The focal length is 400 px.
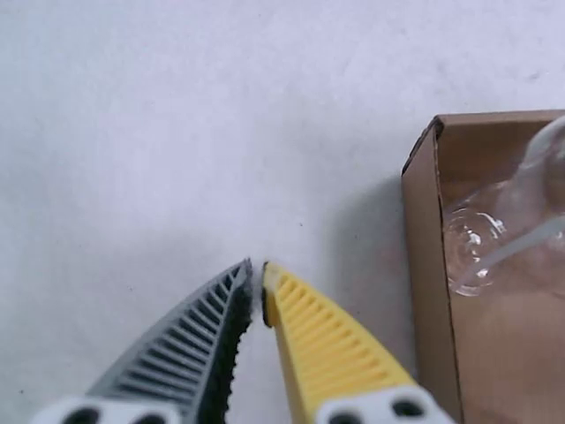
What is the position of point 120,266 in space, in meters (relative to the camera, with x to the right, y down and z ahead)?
(-0.071, 0.027, 0.187)

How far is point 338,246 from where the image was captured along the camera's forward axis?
186mm

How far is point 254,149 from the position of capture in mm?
199

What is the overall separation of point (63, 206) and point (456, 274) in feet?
0.608

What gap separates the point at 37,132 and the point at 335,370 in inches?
7.51

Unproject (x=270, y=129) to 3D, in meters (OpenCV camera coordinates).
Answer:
(-0.002, -0.039, 0.201)

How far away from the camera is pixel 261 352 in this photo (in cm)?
17.7

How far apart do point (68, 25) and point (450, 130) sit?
0.201 meters

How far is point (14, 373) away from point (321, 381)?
0.526ft

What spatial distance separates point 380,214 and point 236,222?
69 mm

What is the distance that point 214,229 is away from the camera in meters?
0.189

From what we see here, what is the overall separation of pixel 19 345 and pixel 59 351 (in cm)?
1.9

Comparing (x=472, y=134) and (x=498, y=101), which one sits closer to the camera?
(x=472, y=134)

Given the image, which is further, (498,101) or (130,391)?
(498,101)

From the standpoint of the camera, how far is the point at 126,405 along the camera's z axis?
74mm

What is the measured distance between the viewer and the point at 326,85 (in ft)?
0.677

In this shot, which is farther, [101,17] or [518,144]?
[101,17]

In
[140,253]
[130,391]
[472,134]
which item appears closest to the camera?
[130,391]

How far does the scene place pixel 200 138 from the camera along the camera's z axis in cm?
20.1

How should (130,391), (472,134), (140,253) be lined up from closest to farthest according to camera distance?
(130,391), (472,134), (140,253)

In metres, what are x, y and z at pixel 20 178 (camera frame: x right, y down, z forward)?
(-0.124, -0.014, 0.198)

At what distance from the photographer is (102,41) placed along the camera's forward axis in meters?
0.214

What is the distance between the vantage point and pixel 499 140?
0.485 feet
